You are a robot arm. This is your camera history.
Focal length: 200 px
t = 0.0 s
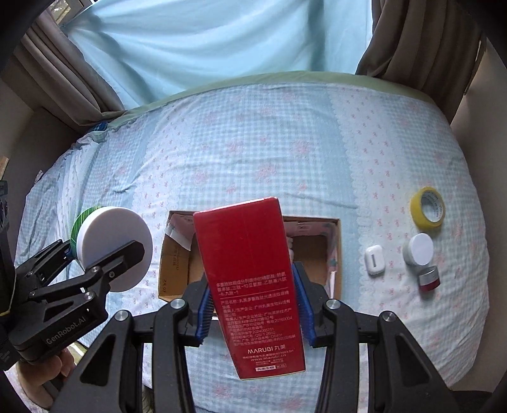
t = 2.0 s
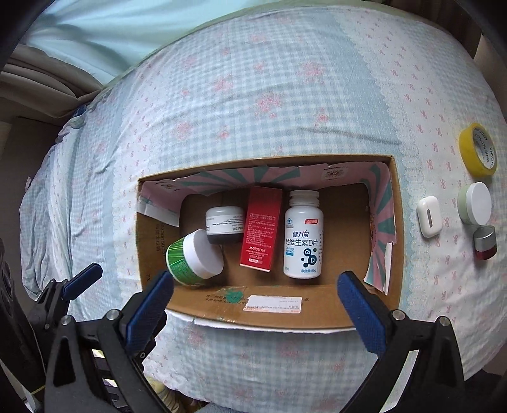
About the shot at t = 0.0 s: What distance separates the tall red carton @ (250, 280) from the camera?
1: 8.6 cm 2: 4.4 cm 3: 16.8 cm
1: 8.6 cm
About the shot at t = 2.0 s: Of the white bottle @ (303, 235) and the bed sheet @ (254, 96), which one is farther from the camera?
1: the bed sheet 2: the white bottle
1: the bed sheet
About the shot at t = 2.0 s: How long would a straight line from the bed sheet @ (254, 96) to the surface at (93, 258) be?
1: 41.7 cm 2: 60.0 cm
2: 60.0 cm
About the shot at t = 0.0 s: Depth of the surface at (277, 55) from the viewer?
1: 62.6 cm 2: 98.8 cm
1: 62.6 cm
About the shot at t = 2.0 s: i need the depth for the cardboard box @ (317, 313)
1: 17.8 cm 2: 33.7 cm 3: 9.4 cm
1: 17.8 cm
